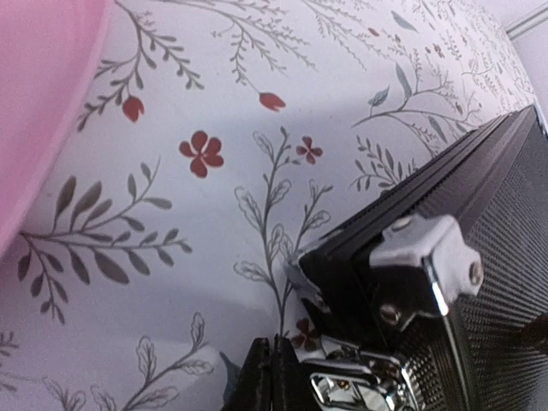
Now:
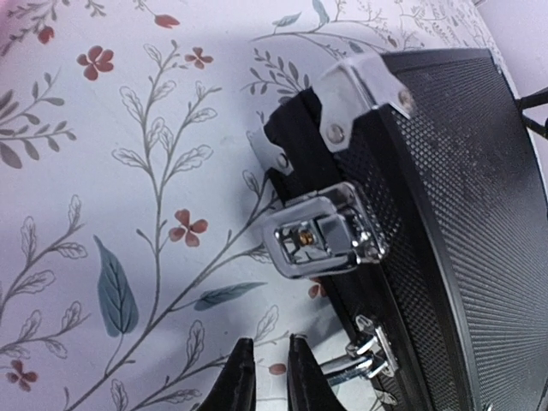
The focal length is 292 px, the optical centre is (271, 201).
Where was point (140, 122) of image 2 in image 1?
[260, 230]
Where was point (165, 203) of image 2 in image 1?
[288, 314]
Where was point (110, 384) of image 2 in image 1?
out of view
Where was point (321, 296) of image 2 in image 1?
hidden
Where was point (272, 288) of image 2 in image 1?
hidden
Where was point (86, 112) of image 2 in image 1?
[200, 219]
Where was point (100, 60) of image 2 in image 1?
[207, 151]
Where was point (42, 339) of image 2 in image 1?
out of view
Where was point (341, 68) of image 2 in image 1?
moved
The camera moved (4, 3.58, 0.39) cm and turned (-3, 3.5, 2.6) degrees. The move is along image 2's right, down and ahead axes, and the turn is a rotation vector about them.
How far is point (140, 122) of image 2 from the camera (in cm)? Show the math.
Match in image 1: (260, 230)
Lens distortion: too large to triangulate
Estimated depth: about 10.2 cm
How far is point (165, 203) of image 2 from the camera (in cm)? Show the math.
Match in image 1: (288, 314)
Lens distortion: too large to triangulate
Estimated depth: about 10.1 cm
